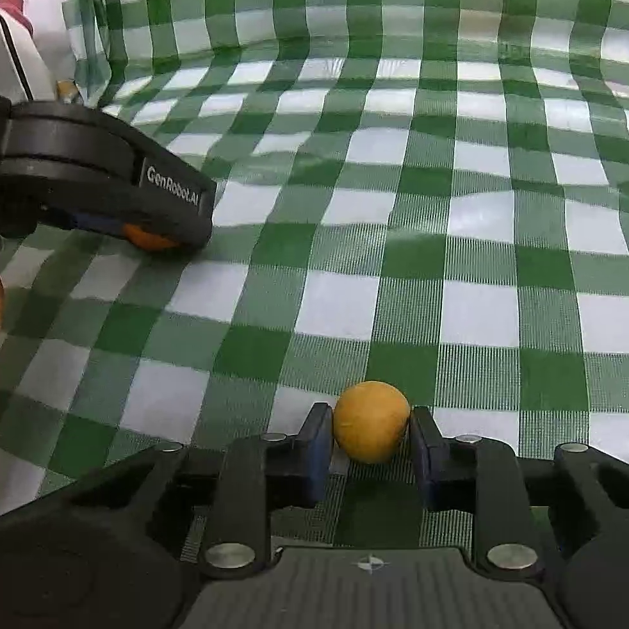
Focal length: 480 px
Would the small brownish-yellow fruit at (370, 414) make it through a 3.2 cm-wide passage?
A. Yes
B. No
A
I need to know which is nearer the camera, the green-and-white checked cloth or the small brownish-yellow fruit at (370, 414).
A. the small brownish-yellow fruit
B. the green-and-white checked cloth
A
